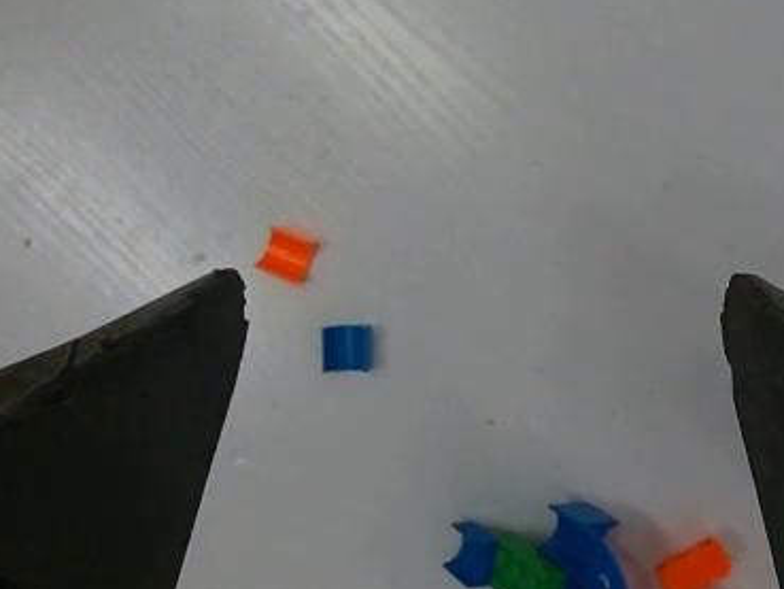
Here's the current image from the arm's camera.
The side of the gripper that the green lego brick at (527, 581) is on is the right.
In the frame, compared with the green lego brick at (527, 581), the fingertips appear higher.
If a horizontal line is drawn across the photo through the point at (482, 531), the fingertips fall above it.
